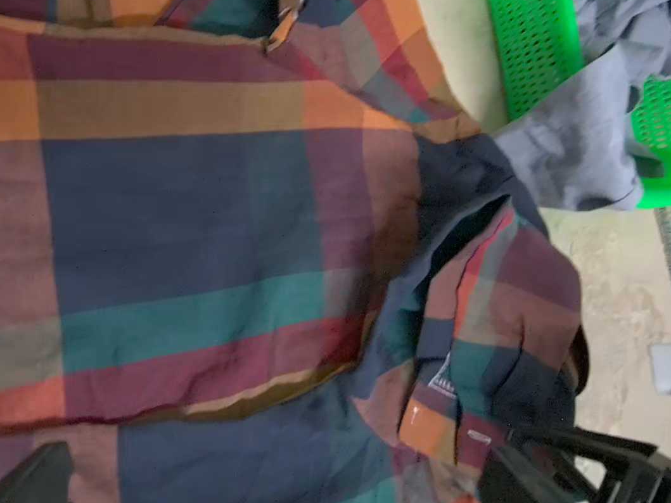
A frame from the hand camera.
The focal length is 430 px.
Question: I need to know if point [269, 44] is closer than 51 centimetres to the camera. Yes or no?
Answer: yes

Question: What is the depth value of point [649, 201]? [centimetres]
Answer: The depth is 40.2 centimetres.

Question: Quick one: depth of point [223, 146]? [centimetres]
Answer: 30.3 centimetres from the camera.

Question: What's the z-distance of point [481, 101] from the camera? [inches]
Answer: Looks like 18.0 inches.

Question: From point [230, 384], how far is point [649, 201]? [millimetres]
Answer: Just about 377 millimetres.

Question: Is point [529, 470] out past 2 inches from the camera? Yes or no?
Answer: yes

